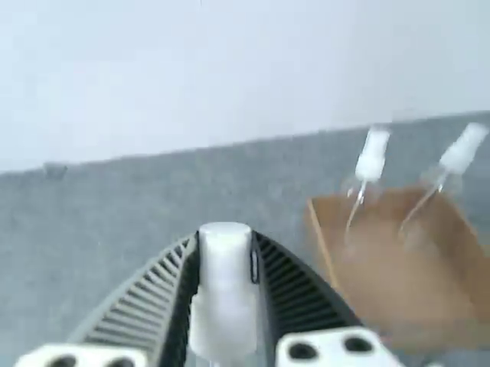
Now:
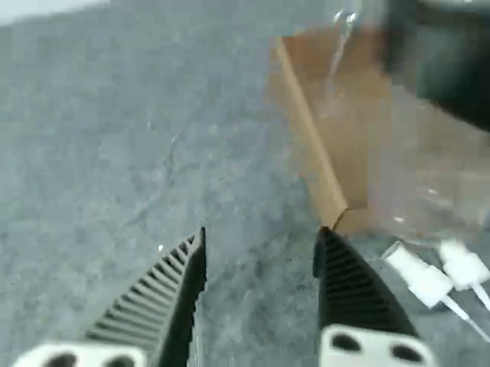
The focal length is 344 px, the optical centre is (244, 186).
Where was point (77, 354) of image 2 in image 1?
on the gripper
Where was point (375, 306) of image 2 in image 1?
on the gripper
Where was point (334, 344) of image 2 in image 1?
on the gripper
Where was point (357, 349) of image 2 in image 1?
on the gripper
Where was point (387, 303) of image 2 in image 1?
on the gripper
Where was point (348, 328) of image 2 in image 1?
on the gripper
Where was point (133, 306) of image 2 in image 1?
on the gripper
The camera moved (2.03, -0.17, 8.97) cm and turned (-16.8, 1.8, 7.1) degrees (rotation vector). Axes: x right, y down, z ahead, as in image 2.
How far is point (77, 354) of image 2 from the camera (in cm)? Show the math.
In image 1: it moves with the camera, so can't triangulate
Depth ≈ 7.0 cm
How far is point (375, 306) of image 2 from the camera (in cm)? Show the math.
In image 1: it moves with the camera, so can't triangulate
Depth ≈ 8.8 cm
